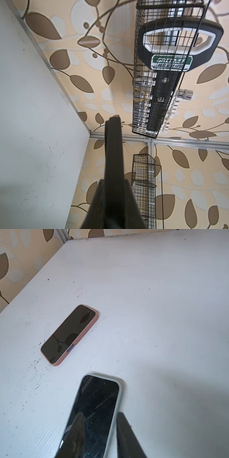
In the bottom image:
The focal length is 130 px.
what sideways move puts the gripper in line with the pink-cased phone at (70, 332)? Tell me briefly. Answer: 67 mm to the left.
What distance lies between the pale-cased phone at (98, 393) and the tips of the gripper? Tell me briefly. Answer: The fingertips are 124 mm from the pale-cased phone at (98, 393).
